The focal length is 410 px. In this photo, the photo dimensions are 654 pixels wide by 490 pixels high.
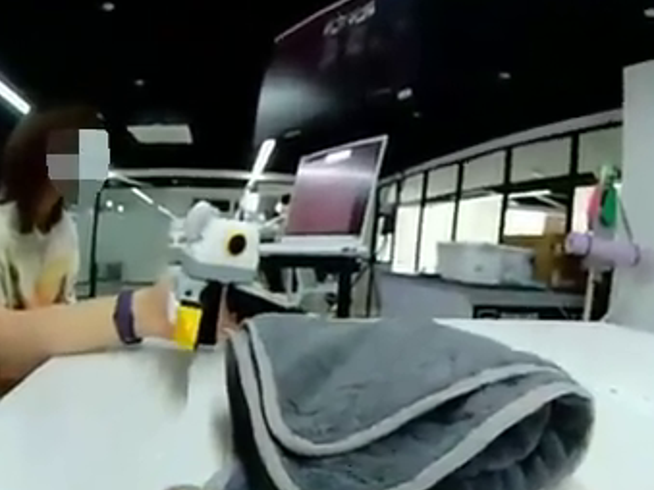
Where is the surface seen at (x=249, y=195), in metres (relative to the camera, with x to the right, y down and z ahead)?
(-1.362, -0.874, 7.001)

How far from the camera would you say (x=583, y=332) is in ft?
2.386

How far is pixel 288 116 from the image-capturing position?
1052 mm

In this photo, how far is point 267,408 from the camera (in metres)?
0.173

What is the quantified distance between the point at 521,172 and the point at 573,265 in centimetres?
216.8

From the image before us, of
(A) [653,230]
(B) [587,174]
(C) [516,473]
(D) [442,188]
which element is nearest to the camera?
(C) [516,473]

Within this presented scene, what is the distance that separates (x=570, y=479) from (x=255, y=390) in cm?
18.2

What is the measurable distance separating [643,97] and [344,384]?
310.4cm

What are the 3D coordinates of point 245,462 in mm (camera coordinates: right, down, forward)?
(-42, 92, 162)

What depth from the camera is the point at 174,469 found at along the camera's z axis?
197mm

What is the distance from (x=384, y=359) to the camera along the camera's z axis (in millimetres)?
192

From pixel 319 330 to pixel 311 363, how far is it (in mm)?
36

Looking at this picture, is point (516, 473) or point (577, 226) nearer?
point (516, 473)

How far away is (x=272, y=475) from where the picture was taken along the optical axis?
0.450 ft

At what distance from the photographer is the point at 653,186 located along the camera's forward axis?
2020 millimetres

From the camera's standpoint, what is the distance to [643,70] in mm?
2126

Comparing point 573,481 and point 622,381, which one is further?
point 622,381

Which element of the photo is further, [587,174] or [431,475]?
[587,174]

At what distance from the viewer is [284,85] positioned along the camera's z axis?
108.3 cm

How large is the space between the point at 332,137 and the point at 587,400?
0.908 m

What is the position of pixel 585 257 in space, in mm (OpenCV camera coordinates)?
(1425, 21, 1962)

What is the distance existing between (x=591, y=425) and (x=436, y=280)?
238.9cm

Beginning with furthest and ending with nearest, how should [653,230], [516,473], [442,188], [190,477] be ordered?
[442,188] → [653,230] → [190,477] → [516,473]
